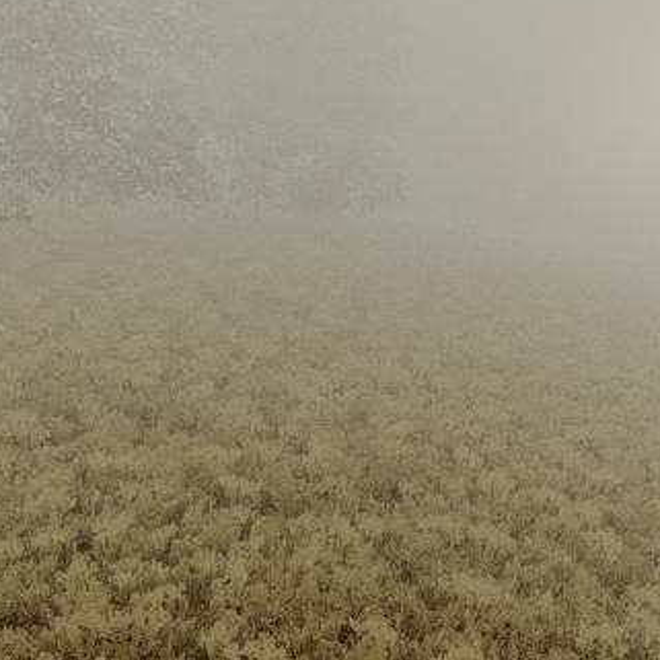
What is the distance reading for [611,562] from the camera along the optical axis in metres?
8.35

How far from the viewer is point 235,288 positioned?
902 inches

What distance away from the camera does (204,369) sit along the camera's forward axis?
14.0 meters

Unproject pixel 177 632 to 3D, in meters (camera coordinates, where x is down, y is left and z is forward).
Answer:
(3.06, 1.47, 7.03)

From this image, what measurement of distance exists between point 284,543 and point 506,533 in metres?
3.18

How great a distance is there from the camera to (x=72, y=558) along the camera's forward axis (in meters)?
7.96

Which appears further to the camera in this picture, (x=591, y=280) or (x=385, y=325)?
(x=591, y=280)

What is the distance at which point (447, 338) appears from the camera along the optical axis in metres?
19.4

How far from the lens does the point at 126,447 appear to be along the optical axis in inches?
430

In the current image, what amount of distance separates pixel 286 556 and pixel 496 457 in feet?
14.0

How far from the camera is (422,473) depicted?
10370 mm

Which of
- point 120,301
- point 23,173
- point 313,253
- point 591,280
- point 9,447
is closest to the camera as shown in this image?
point 9,447

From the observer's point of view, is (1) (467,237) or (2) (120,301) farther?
(1) (467,237)

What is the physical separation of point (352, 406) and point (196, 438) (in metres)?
3.02

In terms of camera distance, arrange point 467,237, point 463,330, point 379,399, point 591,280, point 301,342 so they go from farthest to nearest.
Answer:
point 467,237 > point 591,280 > point 463,330 > point 301,342 > point 379,399

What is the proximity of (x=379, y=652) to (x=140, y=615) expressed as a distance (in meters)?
2.51

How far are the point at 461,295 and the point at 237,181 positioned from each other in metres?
16.4

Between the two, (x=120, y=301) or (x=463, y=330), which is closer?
(x=120, y=301)

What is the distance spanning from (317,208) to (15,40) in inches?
843

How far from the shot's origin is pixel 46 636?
272 inches

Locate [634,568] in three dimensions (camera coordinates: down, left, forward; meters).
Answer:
(3.32, -4.22, 8.52)

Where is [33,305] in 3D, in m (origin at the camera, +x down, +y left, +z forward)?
(-0.61, 7.13, 17.92)

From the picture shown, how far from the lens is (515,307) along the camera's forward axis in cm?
2622
